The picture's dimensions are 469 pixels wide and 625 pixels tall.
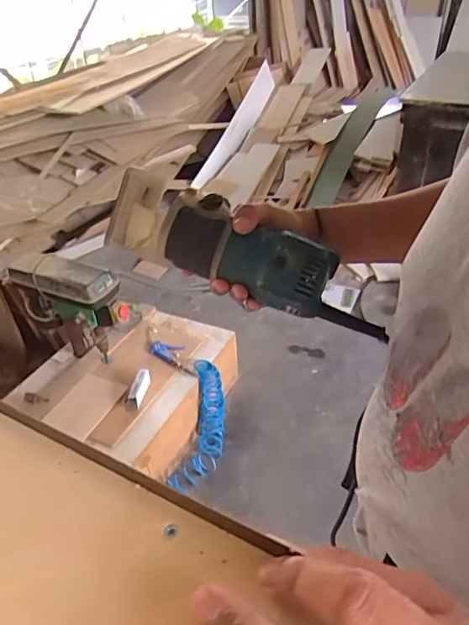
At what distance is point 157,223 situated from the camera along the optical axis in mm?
473

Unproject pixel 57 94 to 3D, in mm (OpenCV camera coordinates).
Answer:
(-904, -1115, 2480)

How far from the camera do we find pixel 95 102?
256.8cm

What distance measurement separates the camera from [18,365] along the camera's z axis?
6.590 feet

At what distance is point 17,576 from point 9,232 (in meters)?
2.320

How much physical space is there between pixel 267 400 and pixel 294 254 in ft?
4.927

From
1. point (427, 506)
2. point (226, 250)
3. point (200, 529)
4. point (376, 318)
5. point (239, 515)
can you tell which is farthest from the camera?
point (376, 318)

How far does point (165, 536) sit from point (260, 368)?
5.981 feet

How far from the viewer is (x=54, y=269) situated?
154.8 cm

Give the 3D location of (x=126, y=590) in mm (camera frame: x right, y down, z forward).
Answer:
(-40, 104, 181)

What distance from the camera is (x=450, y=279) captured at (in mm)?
297

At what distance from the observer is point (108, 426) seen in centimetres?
147.3

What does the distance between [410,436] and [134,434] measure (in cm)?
123.7

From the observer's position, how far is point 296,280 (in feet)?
1.488

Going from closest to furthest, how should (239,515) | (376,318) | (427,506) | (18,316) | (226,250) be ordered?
(427,506), (226,250), (239,515), (18,316), (376,318)

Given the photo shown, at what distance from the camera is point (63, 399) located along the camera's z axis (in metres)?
1.580

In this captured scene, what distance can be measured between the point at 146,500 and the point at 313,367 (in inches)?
73.82

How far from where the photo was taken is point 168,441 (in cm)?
162.3

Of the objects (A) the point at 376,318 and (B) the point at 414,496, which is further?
(A) the point at 376,318

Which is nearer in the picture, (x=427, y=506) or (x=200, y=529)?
(x=200, y=529)

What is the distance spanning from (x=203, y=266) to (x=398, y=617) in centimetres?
37.3

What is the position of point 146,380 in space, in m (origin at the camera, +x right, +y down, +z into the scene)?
(-0.284, 0.218, 1.567)

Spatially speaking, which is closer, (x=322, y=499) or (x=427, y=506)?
(x=427, y=506)
